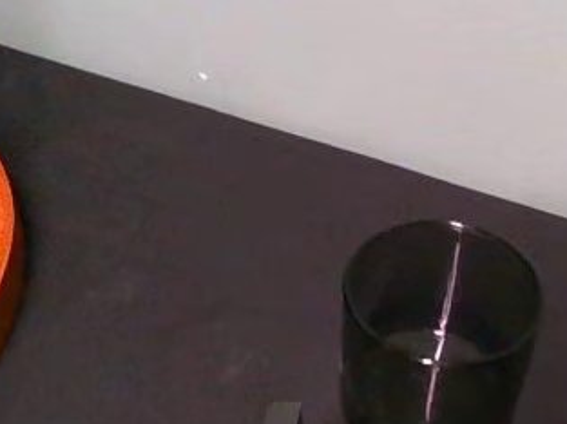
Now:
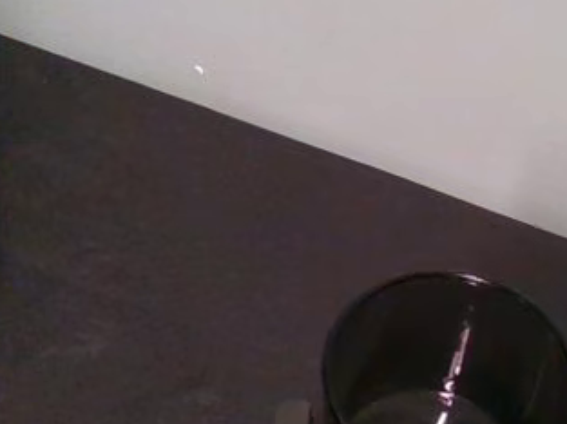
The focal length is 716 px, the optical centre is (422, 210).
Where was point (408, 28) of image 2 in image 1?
[380, 30]
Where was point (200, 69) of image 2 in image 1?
[203, 76]
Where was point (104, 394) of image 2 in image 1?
[139, 325]
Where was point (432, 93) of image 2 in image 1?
[401, 85]
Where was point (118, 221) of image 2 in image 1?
[140, 198]
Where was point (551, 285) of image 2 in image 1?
[506, 240]
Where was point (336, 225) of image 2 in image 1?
[324, 197]
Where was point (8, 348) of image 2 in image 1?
[57, 294]
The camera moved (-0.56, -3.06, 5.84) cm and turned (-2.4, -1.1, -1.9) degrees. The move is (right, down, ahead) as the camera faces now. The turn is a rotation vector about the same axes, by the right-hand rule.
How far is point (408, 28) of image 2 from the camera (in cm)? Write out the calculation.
Same point in image 1: (380, 30)
Lens distortion: small
Corrected for the turn = (380, 30) rotated by (2.4, 1.1, 1.9) degrees = (400, -3)
Disparity in y = -3 - 28 = -31 px
Pixels from centre = -3 - 210 = -213 px
Depth = (focal length * move down - pixels from centre * move ahead) / disparity = (716 * (-3.06) - (-213) * 5.84) / (-31) = (-2190.96 - (-1243.92)) / (-31) = -947.04 / (-31) = 30.5 cm
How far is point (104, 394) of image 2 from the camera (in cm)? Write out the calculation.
Same point in image 1: (139, 325)
Lens distortion: small
Corrected for the turn = (139, 325) rotated by (2.4, 1.1, 1.9) degrees = (153, 285)
Disparity in y = 285 - 394 = -109 px
Pixels from centre = 285 - 210 = 75 px
Depth = (focal length * move down - pixels from centre * move ahead) / disparity = (716 * (-3.06) - 75 * 5.84) / (-109) = (-2190.96 - 438) / (-109) = -2628.96 / (-109) = 24.1 cm
